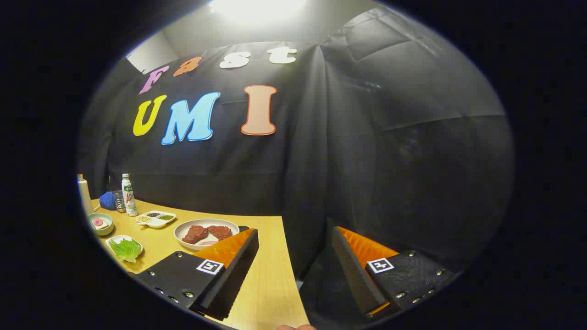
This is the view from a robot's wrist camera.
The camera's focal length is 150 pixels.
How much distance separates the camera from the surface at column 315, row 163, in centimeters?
About 67.4 centimeters.
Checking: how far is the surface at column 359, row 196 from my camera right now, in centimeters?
About 62.5 centimeters.
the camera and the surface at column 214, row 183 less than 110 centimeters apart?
Yes.
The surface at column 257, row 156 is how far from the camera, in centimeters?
About 66.2 centimeters.
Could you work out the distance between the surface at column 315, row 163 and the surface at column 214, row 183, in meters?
About 0.495 meters.
